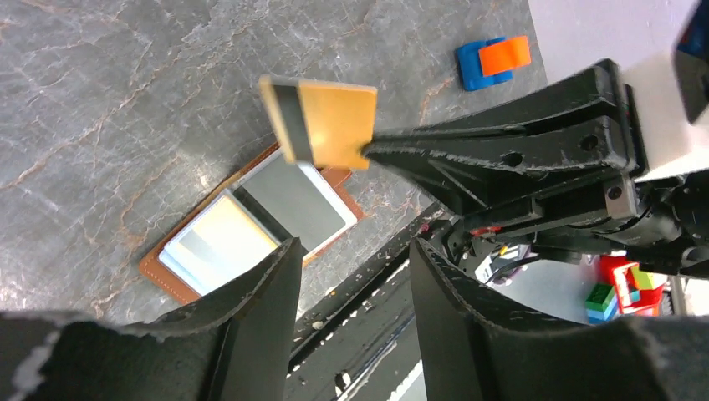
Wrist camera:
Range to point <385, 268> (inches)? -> 15.7 in
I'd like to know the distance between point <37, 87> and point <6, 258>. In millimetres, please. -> 104 mm
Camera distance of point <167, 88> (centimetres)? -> 26.2 cm
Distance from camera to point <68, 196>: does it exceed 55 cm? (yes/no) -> No
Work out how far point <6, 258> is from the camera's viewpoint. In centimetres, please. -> 21.2 cm
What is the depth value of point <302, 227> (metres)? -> 0.308 m
